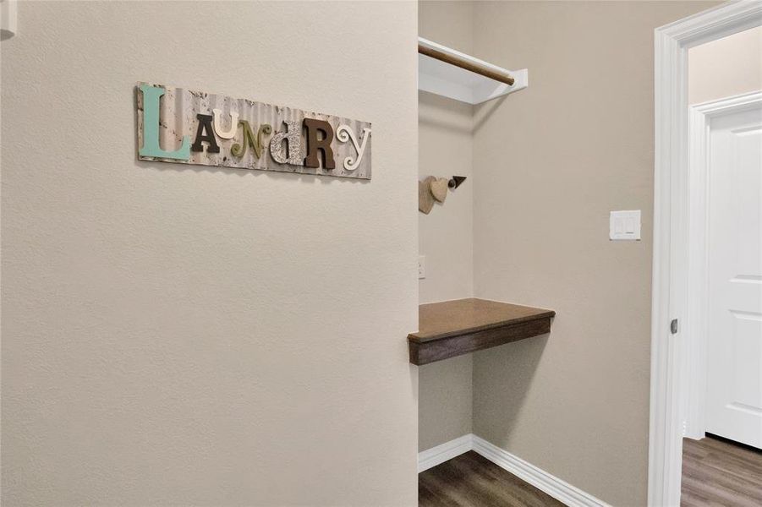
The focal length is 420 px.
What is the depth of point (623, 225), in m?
1.73
